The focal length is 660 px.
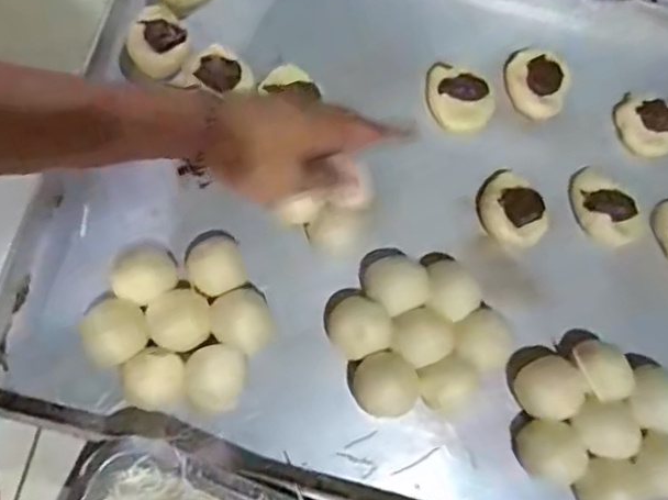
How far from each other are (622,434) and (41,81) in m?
0.437

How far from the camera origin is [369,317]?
476mm

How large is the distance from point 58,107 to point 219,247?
164mm

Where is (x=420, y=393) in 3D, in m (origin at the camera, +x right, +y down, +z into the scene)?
(0.060, 0.100, 0.457)

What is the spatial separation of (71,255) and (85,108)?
178 mm

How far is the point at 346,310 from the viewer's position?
0.478m

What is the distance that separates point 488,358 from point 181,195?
10.40 inches

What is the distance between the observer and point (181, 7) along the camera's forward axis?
55.8cm

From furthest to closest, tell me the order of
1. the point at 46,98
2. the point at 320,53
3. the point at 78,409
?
the point at 320,53 > the point at 78,409 > the point at 46,98

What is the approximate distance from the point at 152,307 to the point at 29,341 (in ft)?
0.322

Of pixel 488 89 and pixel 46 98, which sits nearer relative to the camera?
pixel 46 98

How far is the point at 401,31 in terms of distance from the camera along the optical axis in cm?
60.4

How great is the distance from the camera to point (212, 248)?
47.5cm

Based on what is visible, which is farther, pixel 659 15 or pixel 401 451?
pixel 659 15

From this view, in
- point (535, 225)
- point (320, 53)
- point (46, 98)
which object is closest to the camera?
point (46, 98)

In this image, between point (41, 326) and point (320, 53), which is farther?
point (320, 53)

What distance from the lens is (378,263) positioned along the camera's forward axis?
48.5 cm

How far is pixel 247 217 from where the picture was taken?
20.50 inches

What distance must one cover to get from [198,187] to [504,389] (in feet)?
0.913

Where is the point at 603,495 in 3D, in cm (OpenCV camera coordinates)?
(18.5, 16.9, 45.8)

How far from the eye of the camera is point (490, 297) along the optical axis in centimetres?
50.8

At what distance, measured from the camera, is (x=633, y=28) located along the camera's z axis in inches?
22.17

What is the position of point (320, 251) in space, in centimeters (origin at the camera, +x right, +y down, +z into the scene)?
(-1.1, 0.1, 51.7)
